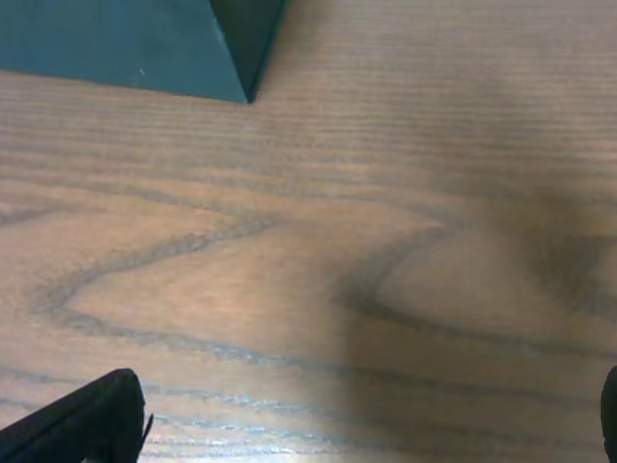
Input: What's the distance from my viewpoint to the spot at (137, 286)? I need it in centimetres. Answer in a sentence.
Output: The camera is 22.6 cm from the spot at (137, 286).
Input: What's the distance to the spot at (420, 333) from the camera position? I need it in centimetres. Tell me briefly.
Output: Roughly 19.9 cm.
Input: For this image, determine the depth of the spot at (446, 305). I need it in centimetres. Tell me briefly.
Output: Approximately 20.2 cm.
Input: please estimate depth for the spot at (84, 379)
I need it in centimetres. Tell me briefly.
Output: About 21.3 cm.
